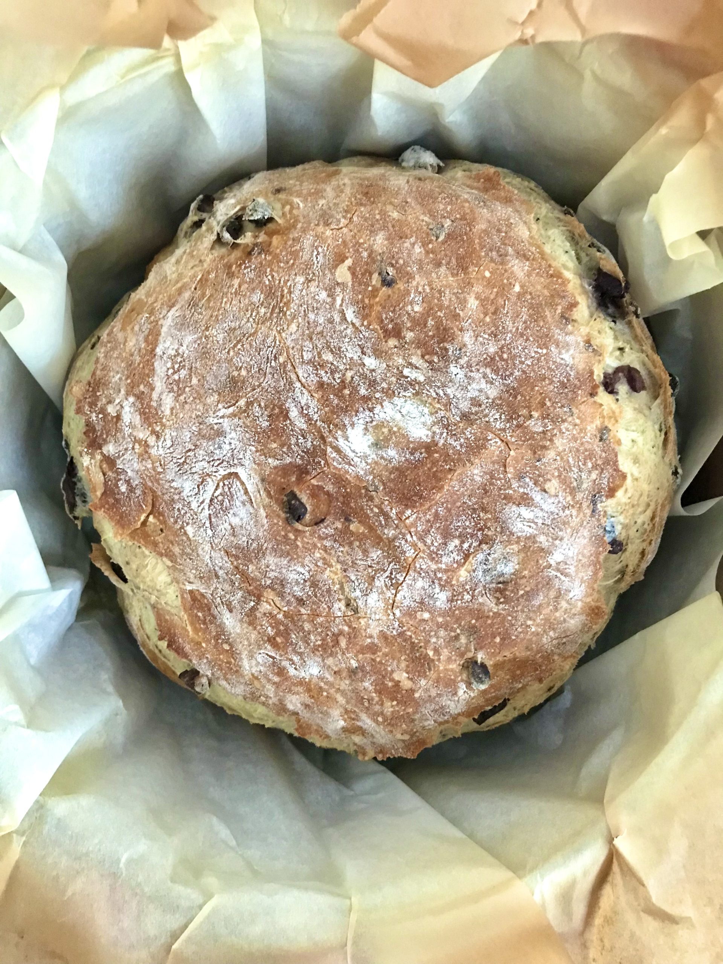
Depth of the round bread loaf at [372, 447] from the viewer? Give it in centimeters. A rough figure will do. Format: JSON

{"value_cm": 36}

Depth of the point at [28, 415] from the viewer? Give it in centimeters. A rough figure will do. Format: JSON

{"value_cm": 40}

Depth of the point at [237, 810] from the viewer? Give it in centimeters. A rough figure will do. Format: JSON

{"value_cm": 39}

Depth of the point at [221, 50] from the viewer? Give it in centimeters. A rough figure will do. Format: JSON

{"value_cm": 35}

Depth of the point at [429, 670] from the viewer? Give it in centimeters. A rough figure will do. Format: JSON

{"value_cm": 37}

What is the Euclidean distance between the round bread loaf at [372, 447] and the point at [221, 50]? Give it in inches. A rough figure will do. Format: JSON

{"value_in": 6}

